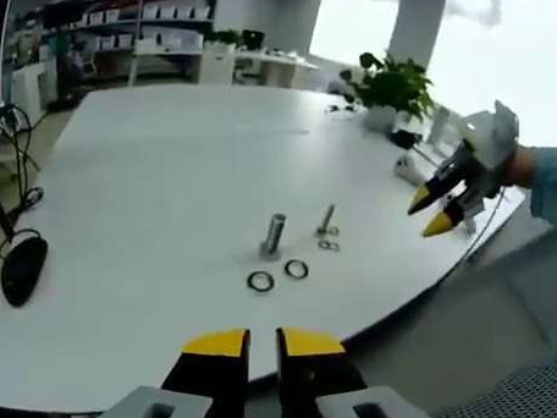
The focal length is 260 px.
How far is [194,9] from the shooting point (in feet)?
13.206

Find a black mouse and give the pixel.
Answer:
(23, 264)

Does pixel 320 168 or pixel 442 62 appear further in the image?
pixel 442 62

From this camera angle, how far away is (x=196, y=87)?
1.058 meters

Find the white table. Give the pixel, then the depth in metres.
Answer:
(156, 159), 0.512 metres

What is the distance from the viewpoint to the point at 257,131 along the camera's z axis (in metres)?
0.737

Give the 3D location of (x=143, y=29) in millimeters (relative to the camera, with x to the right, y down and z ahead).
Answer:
(-2726, -3785, 3887)

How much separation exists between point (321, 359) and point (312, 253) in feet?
1.030

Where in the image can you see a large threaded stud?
(274,234)

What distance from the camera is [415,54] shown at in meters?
2.220

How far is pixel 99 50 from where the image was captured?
3.686 m

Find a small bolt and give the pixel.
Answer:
(326, 216)

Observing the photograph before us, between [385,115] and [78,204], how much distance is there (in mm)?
1112

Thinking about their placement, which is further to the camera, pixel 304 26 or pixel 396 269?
pixel 304 26

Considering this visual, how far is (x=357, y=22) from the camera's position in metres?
3.001

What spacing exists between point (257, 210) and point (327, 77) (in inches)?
162.58

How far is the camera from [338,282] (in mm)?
358

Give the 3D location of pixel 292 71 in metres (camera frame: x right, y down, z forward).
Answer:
(0.224, -1.920, 3.255)

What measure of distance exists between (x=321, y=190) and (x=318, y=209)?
0.074 m

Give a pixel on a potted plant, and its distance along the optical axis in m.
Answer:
(395, 87), 0.897 m

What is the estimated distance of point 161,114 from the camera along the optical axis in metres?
0.731

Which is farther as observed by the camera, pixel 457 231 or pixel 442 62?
pixel 442 62
